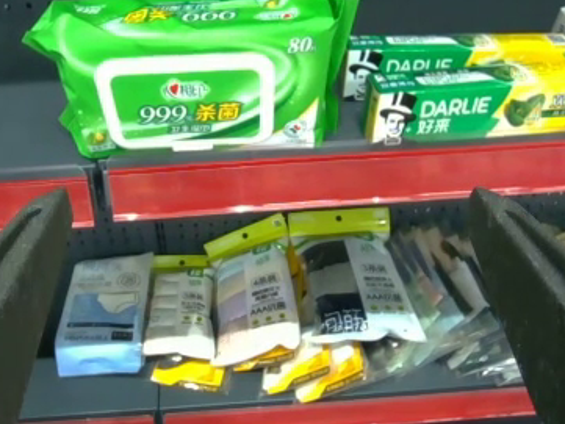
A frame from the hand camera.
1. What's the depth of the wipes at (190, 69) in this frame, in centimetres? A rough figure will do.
Approximately 32 centimetres
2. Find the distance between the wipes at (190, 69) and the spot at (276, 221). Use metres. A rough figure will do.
Approximately 0.50 metres
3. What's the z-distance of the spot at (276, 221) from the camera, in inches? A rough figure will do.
Approximately 32 inches
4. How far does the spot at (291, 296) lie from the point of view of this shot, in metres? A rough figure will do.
Approximately 0.74 metres
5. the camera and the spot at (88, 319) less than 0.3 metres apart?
No
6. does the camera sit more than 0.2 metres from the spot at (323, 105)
Yes
